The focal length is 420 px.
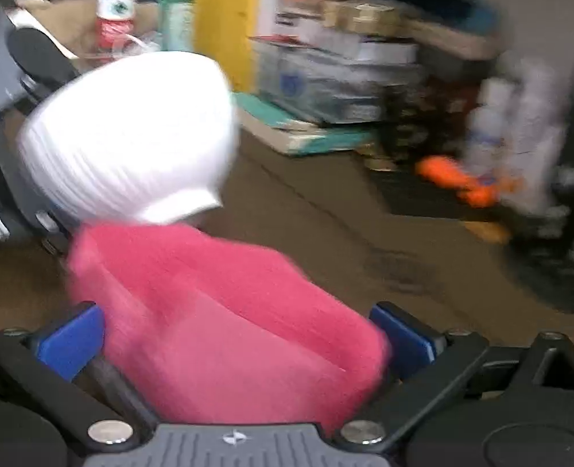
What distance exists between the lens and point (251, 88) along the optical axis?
0.49 meters

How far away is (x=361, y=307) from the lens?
0.23 m

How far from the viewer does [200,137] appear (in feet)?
0.62

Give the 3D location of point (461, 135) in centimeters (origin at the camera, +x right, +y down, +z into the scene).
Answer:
(16.8, -9.0, 37.6)

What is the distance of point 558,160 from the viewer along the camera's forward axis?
246 mm

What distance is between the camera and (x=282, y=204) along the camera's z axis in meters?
0.30

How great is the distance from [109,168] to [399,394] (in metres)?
0.15

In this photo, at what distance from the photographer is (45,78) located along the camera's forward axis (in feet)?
0.66

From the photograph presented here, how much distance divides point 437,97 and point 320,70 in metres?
0.11

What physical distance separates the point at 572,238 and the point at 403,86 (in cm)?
20.2

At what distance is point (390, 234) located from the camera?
290 millimetres

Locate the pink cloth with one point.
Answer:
[229,320]

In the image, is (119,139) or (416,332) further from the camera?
(119,139)

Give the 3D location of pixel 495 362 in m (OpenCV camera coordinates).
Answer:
(0.046, 0.028, 0.083)

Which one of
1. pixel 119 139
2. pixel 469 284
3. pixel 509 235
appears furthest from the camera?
pixel 509 235

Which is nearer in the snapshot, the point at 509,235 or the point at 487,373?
the point at 487,373

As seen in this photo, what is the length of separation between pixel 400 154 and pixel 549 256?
161 mm

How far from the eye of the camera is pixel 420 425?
62mm
